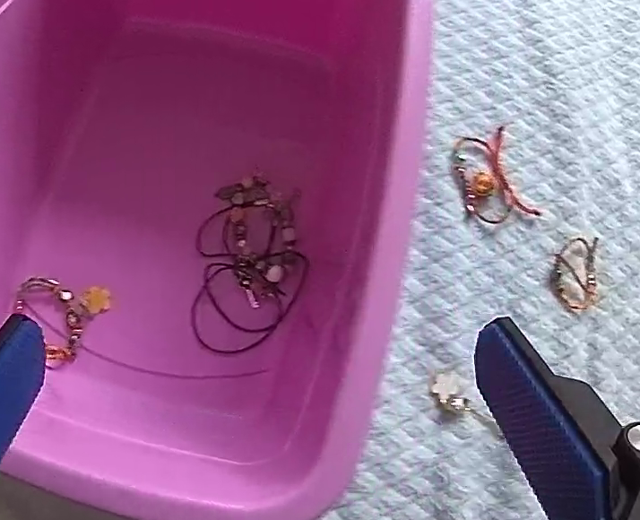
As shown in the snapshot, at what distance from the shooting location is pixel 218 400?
369 mm

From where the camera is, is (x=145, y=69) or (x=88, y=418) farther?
(x=145, y=69)

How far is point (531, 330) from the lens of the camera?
40.2 centimetres

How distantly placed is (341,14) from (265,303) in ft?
0.727

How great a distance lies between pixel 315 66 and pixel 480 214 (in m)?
0.180

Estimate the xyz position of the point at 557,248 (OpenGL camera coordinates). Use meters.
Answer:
(0.194, 0.003, -0.420)

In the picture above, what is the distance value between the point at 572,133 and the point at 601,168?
4.2 centimetres

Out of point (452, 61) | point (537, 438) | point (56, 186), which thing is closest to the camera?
point (537, 438)

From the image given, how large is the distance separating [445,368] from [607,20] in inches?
15.84

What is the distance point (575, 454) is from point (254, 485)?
15.4cm

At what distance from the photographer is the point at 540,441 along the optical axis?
92 millimetres

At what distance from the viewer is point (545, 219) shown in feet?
1.398

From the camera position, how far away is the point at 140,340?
37.0 cm

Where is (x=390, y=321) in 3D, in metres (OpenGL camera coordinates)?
(0.027, -0.024, -0.209)

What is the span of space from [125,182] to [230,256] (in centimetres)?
9.9

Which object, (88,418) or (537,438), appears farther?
(88,418)

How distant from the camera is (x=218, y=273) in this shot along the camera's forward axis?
1.266 feet

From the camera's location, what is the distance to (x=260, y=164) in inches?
16.08

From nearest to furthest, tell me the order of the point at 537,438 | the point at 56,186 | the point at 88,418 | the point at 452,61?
the point at 537,438
the point at 88,418
the point at 56,186
the point at 452,61

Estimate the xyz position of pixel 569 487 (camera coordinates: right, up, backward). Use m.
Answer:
(0.042, -0.039, -0.079)

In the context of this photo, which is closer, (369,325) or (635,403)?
(369,325)

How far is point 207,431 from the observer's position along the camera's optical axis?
1.171 feet

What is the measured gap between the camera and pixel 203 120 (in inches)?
16.20
